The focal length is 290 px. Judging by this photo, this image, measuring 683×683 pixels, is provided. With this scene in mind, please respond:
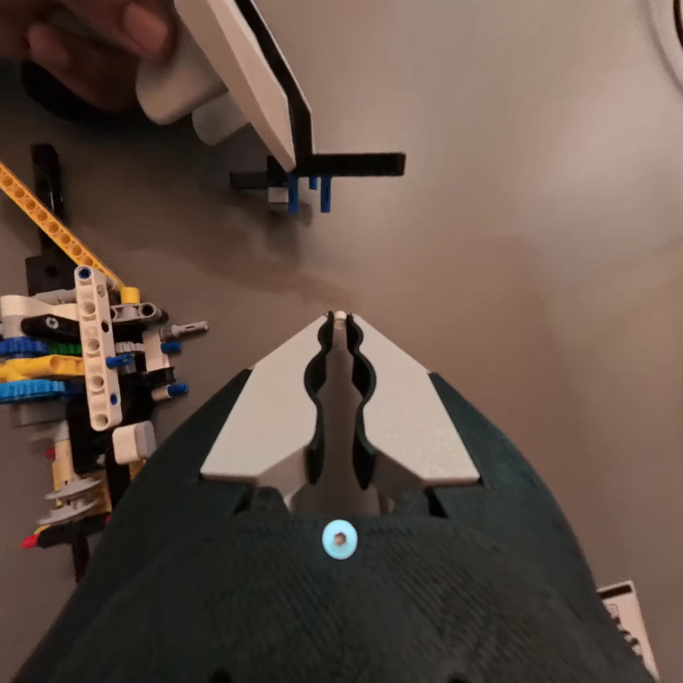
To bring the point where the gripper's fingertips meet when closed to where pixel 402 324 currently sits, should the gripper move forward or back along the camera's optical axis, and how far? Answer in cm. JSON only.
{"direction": "forward", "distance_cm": 2.4}

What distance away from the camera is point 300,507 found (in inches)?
6.19

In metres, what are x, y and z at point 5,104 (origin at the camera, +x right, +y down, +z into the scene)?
(-0.201, -0.141, 0.171)

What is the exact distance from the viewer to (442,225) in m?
0.188

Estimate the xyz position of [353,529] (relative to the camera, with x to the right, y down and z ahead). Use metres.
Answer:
(0.002, 0.034, 0.052)

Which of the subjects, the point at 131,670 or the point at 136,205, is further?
the point at 136,205

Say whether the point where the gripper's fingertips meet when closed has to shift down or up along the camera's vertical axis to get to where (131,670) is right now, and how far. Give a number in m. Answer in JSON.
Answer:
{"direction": "down", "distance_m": 0.057}

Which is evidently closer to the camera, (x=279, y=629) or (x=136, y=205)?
(x=279, y=629)

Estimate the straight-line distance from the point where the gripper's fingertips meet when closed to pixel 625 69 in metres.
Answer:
0.294

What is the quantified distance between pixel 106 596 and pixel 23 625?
0.176 m

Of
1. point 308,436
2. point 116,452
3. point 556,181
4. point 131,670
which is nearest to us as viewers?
point 131,670

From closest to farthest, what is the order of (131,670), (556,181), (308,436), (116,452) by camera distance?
(131,670) → (308,436) → (116,452) → (556,181)

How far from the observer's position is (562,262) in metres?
0.191

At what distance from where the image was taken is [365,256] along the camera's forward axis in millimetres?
180

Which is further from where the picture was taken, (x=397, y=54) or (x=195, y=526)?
(x=397, y=54)

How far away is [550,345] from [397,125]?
177mm

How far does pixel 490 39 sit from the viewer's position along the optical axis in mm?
210

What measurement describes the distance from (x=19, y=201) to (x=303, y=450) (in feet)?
0.623

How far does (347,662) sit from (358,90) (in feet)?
0.869

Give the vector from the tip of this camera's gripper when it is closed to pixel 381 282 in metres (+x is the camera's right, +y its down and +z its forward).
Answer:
(0.025, -0.023, 0.026)

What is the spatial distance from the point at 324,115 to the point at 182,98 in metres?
0.099

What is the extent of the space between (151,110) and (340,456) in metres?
0.193

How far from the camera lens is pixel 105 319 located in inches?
4.99

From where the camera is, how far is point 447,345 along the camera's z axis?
0.177 meters

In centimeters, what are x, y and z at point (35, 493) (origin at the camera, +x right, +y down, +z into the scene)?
(-15.6, 7.8, 14.6)

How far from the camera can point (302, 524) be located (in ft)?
0.170

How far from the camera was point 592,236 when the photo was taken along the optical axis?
0.196 meters
